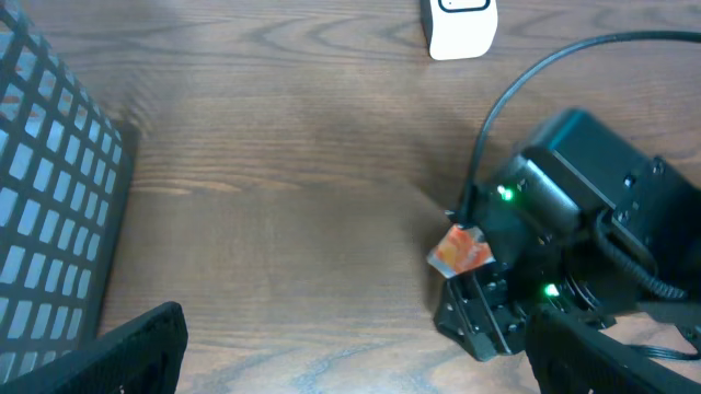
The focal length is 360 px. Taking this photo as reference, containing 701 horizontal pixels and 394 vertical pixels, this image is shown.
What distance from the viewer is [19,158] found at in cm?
25.9

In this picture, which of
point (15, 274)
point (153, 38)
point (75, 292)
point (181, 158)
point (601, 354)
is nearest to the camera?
point (601, 354)

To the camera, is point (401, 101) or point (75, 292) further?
point (401, 101)

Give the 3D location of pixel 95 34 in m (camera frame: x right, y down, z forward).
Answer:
(-0.384, -0.243, 0.524)

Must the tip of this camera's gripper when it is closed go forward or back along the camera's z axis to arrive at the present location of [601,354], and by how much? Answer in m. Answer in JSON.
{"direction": "back", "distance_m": 0.027}

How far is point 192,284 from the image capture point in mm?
391

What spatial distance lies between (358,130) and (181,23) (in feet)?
1.077

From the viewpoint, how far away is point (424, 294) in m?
0.392

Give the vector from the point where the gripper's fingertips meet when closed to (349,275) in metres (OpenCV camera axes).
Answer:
(-0.003, 0.053, 0.303)

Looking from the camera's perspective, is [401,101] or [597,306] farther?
[401,101]

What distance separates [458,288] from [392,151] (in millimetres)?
223

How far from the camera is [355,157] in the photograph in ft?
1.489

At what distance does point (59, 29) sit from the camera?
527 mm

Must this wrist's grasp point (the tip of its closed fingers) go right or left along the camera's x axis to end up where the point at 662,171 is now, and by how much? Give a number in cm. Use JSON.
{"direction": "right", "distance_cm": 15.4}

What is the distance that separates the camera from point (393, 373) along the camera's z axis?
0.363 m

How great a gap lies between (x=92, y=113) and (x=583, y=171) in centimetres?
41.5

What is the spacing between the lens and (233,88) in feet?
1.612

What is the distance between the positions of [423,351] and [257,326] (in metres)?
0.176

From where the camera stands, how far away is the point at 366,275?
399 millimetres

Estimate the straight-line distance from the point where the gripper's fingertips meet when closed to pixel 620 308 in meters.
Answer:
0.181

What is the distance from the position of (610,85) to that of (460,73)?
21.6 cm

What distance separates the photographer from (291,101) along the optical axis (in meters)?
0.484

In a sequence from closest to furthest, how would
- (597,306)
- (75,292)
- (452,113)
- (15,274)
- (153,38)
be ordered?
(597,306)
(15,274)
(75,292)
(452,113)
(153,38)

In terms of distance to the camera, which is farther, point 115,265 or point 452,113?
point 452,113

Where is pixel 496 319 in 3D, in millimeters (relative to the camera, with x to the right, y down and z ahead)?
(106, 90, 262)

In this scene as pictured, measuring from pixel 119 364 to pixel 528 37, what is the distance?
2.045 ft

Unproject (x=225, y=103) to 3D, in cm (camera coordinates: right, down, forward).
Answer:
(-17.4, -12.8, 48.1)
